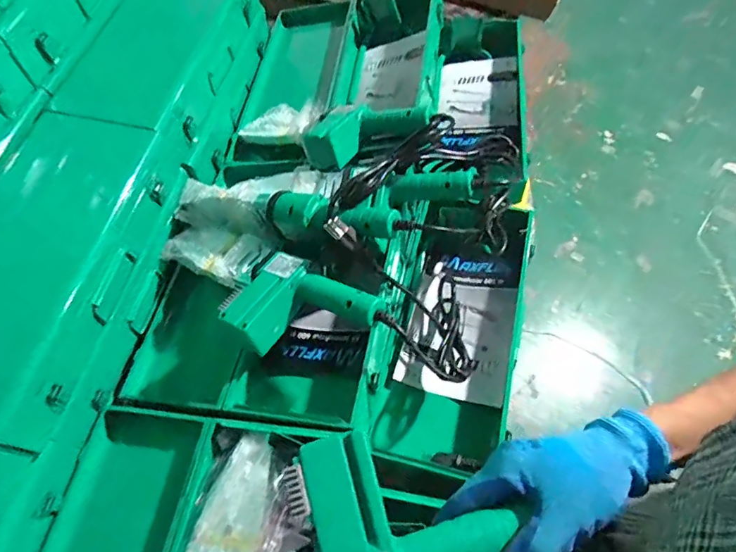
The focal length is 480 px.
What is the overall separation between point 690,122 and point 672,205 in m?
0.41

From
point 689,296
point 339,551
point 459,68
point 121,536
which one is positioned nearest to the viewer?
point 339,551

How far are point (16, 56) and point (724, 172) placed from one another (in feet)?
6.47

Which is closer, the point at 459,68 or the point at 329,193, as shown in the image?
the point at 329,193

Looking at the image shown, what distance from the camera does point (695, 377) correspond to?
1.28m

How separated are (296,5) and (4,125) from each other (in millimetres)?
529

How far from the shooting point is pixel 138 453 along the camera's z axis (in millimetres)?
568

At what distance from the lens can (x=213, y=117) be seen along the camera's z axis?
0.74 meters

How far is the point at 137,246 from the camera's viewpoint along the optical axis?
65.0cm

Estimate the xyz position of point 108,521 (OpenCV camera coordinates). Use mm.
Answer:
(-283, 269, 539)

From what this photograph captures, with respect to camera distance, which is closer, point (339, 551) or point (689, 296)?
point (339, 551)

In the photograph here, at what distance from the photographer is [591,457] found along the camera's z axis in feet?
1.00

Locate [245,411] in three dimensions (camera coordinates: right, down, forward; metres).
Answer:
(-0.127, 0.141, 0.505)

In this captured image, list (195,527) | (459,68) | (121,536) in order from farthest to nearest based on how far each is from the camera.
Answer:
(459,68) > (121,536) > (195,527)

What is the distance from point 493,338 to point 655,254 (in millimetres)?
1111

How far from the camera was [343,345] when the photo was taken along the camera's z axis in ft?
1.86

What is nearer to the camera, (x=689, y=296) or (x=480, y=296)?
(x=480, y=296)

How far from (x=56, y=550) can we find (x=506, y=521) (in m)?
0.47

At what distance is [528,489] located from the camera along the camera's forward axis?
29.9cm

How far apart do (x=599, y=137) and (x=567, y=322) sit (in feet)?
2.35

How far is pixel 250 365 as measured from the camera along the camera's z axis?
0.58m

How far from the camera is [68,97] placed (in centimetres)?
69.7

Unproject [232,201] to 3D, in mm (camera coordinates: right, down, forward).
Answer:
(-165, -91, 592)
